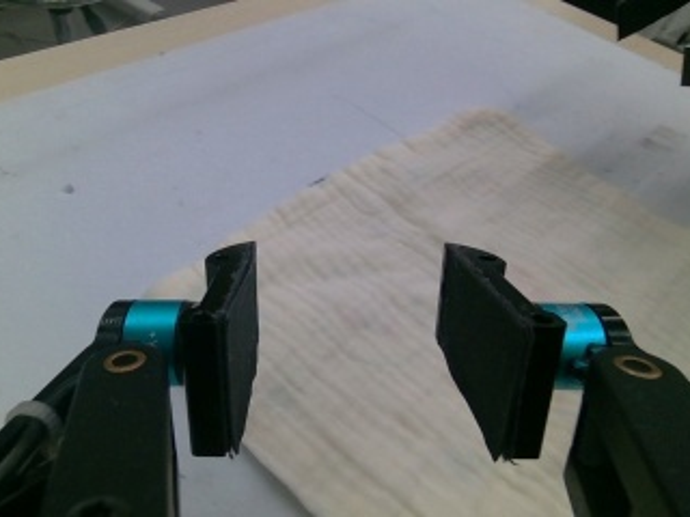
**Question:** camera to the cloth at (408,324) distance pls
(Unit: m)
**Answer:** 0.225 meters.

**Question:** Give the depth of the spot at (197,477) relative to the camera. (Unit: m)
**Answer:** 0.163 meters.

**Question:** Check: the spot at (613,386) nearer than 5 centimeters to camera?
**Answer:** Nope.

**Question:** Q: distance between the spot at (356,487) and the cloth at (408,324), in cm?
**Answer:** 7.9 centimeters.

